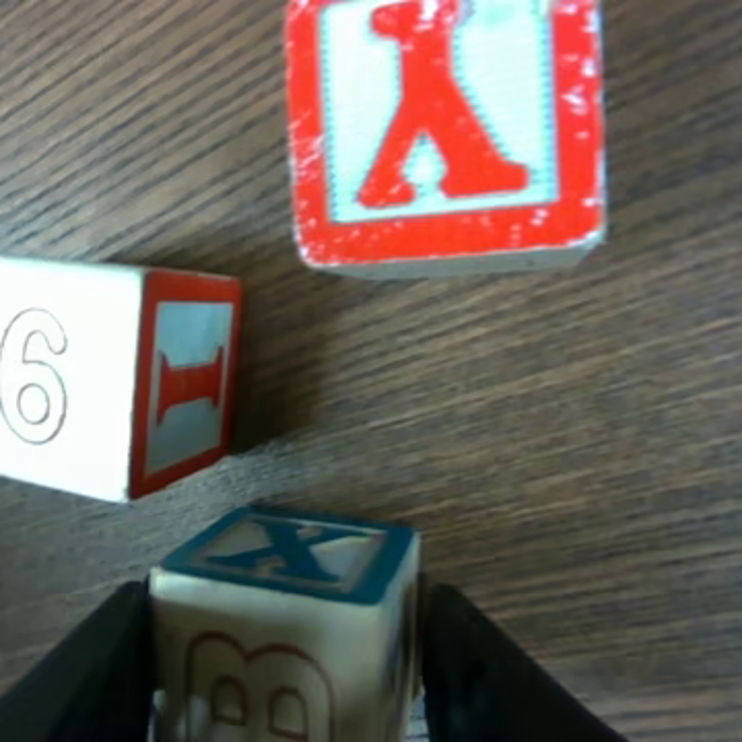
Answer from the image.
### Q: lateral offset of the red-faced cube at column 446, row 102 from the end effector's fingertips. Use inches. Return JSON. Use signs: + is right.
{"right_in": 0.6}

